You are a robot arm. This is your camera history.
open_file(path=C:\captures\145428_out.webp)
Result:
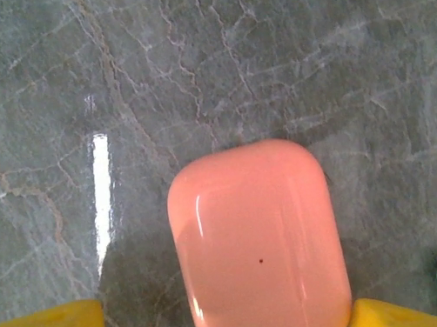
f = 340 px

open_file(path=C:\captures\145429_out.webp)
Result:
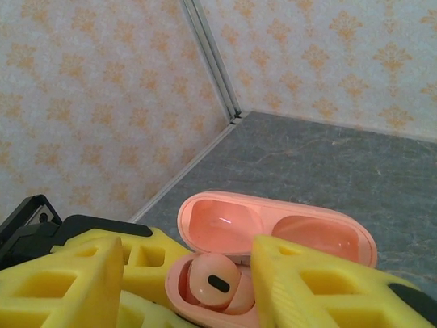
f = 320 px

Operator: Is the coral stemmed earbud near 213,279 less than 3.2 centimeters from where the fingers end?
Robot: Yes
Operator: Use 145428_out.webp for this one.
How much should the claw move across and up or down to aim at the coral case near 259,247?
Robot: Right: 0.8 centimeters and up: 2.0 centimeters
